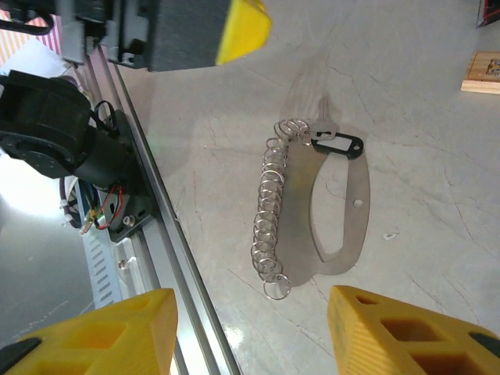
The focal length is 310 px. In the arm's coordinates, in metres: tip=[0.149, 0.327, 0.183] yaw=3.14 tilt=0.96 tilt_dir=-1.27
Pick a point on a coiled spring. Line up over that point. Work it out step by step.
Coiled spring: at (289, 130)
Spot straight below the gripper: (339, 319)
Error right in the picture: about -0.025 m
Error up in the picture: about 0.180 m
Picture right, in the arm's axes = (cos(yaw), sin(yaw)) = (cos(3.14), sin(3.14)) = (-1.000, 0.002)
Picture up, in the arm's axes = (-sin(yaw), cos(yaw)) = (-0.002, -1.000)
Move = error right * picture right + error up * picture up = -0.025 * (-1.000, 0.002) + 0.180 * (-0.002, -1.000) = (0.025, -0.180) m
Target = tip + move = (0.149, 0.327) + (0.025, -0.180) = (0.174, 0.147) m
Distance to move = sqrt(0.025^2 + (-0.180)^2) = 0.182 m
Lined up before the move (within 0.02 m)? 0.182 >= 0.02, so no
